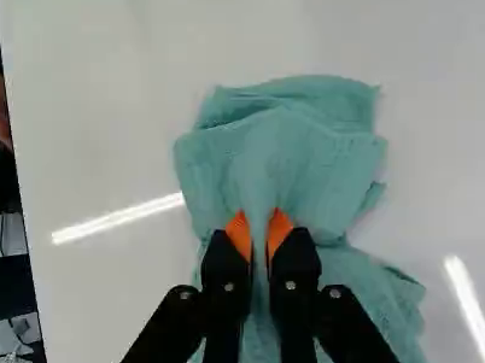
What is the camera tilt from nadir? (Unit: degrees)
12
